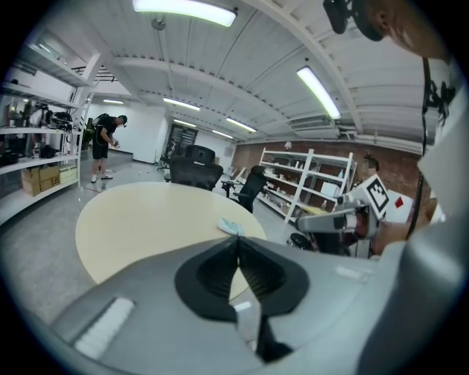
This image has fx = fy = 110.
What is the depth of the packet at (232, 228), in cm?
50.7
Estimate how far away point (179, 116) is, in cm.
455.1
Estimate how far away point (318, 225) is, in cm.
12.7
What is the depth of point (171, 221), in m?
0.445
